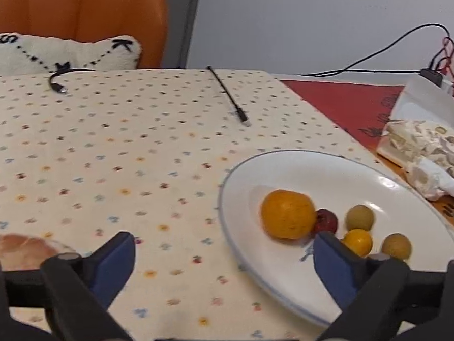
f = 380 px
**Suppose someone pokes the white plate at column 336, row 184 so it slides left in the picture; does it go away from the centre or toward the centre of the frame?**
toward the centre

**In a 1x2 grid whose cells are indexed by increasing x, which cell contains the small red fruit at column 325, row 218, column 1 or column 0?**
column 1

